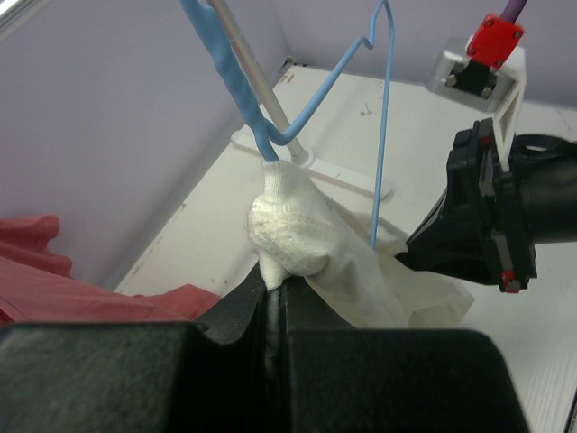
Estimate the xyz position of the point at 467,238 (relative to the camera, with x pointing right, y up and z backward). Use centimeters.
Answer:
(11.9, -1.3, -23.9)

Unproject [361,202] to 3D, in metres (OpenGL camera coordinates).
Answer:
(0.117, 0.029, -0.619)

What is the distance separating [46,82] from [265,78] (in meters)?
0.321

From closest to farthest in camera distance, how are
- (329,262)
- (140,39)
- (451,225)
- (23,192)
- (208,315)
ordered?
(208,315)
(329,262)
(451,225)
(23,192)
(140,39)

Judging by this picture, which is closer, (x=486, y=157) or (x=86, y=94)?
(x=486, y=157)

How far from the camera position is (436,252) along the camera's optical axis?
10.38 inches

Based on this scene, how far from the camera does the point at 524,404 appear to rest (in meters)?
0.408

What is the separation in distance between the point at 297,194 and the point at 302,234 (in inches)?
0.49

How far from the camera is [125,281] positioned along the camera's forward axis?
0.685m

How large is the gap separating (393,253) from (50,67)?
550 millimetres

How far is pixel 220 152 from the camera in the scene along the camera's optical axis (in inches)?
31.50

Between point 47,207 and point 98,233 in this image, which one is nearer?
point 47,207

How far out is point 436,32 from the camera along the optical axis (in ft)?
2.167

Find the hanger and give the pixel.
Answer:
[226, 74]

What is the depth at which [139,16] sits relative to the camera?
58.3 cm

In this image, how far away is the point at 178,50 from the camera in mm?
661

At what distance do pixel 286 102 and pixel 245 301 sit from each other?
0.781 meters

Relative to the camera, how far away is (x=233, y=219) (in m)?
0.685
